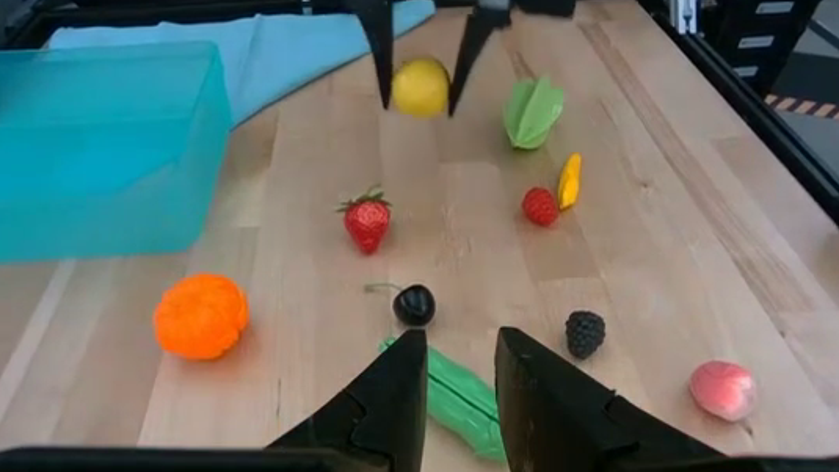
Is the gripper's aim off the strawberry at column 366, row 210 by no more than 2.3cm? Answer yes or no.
no
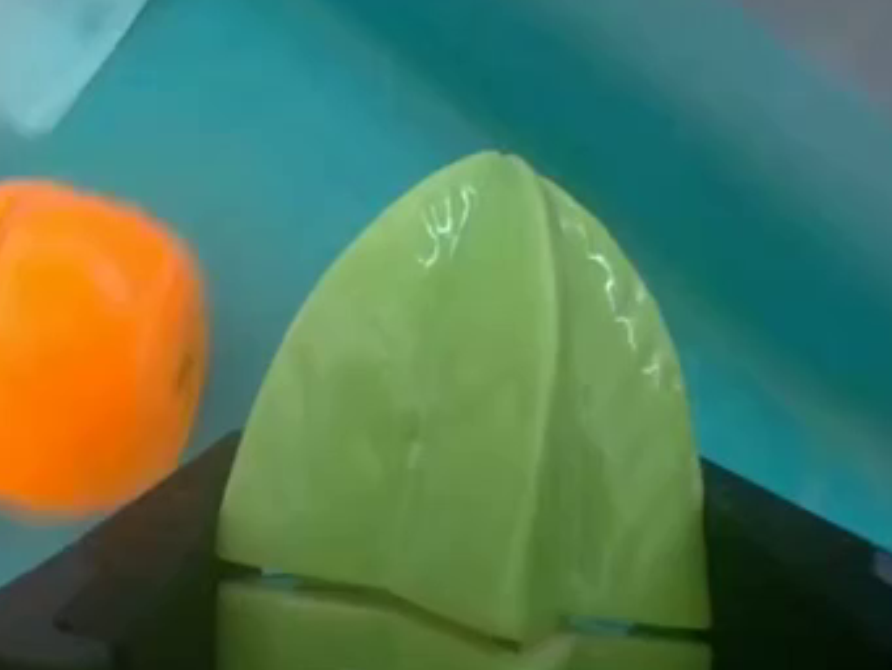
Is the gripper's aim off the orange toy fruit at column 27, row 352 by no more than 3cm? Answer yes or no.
no
